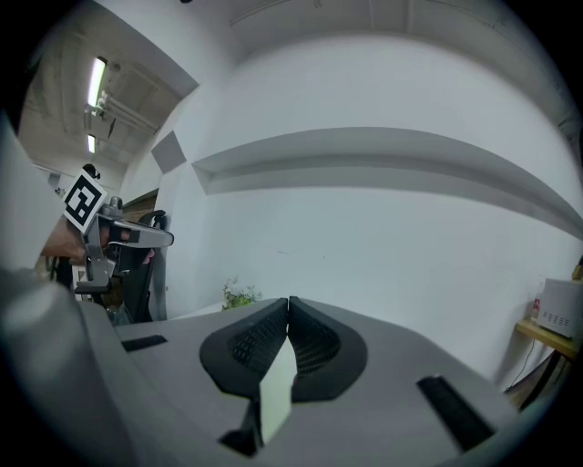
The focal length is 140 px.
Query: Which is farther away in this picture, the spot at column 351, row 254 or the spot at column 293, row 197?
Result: the spot at column 293, row 197
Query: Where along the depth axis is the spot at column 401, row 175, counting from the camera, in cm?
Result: roughly 45.1 centimeters
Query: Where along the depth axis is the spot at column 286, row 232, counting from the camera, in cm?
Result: roughly 58.1 centimeters
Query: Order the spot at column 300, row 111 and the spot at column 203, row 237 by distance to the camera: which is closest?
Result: the spot at column 300, row 111
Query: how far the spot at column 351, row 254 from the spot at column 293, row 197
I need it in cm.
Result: roughly 33.5 centimeters
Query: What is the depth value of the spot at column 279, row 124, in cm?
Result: roughly 47.6 centimeters
